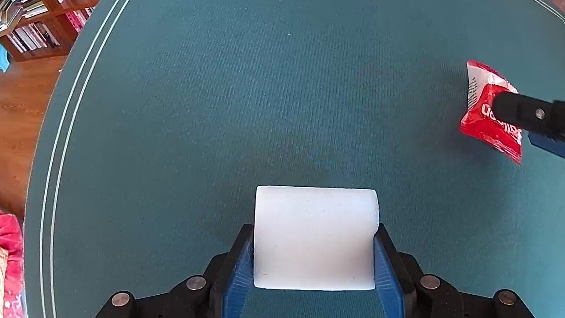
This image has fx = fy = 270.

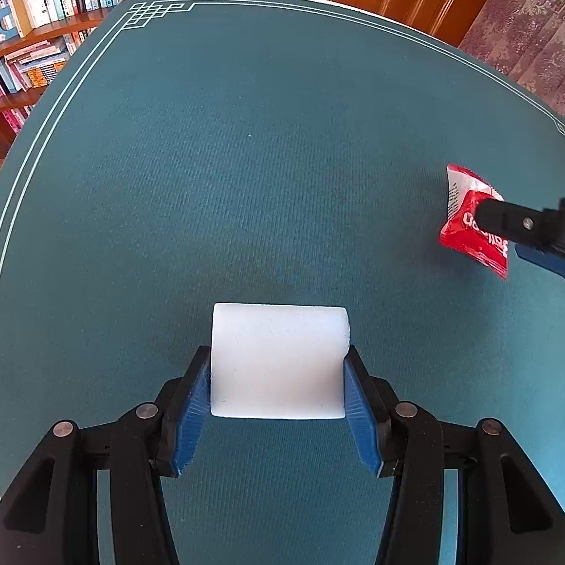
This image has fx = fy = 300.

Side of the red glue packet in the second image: right.
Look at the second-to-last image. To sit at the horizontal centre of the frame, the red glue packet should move left.
